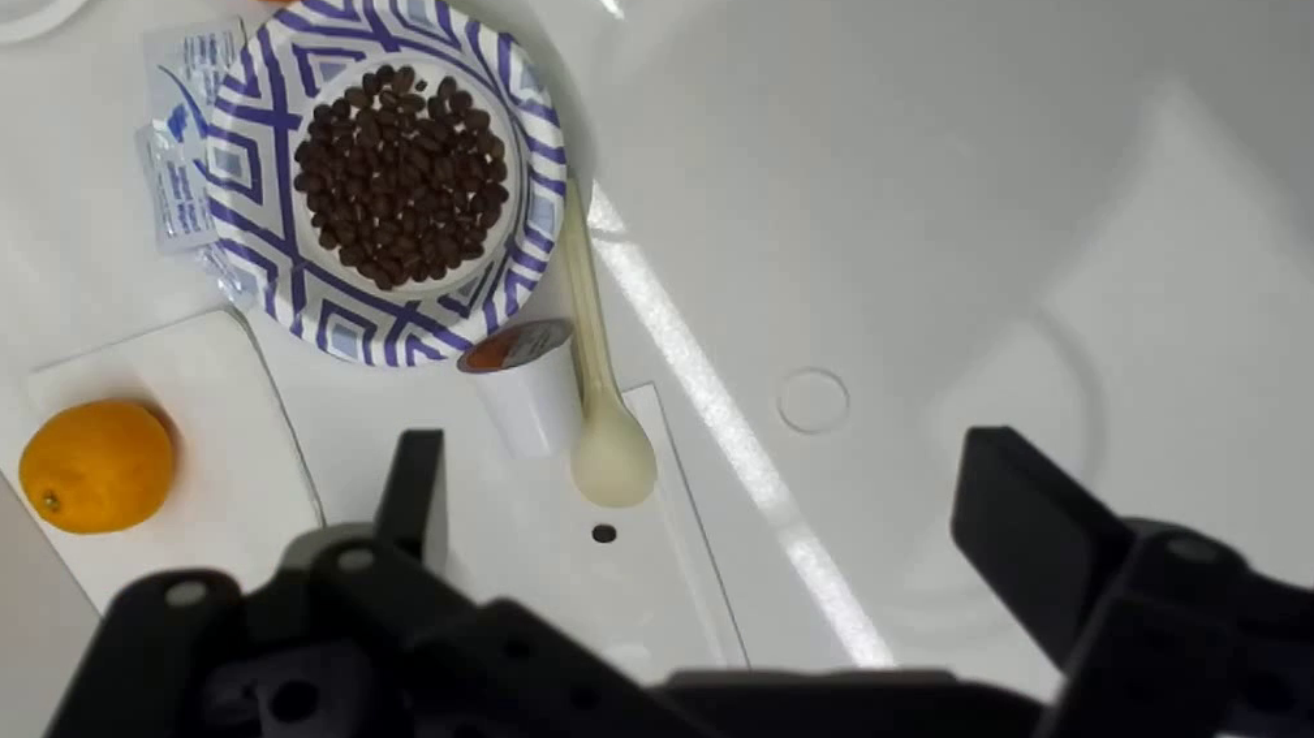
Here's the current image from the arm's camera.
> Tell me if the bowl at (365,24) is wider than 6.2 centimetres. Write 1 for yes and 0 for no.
1
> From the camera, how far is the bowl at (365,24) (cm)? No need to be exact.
38 centimetres
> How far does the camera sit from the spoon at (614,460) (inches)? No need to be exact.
16 inches
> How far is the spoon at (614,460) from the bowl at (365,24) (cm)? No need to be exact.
21 centimetres
